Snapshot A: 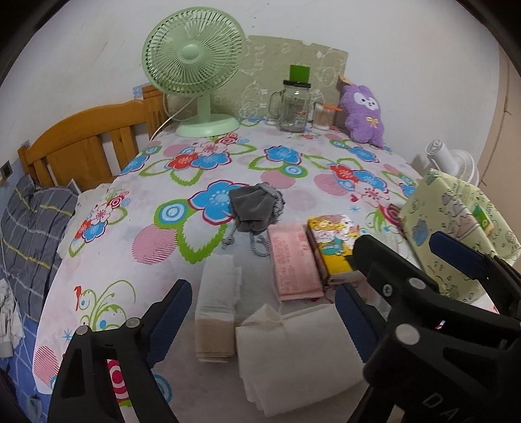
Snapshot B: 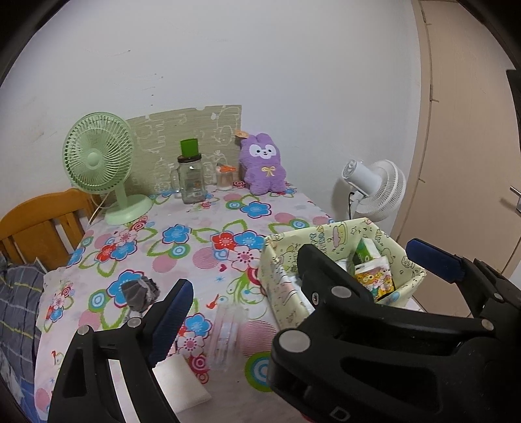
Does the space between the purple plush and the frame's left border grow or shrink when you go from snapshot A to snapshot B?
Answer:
shrink
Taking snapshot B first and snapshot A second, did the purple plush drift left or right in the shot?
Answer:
right
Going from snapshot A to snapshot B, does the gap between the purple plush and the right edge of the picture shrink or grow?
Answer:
grow
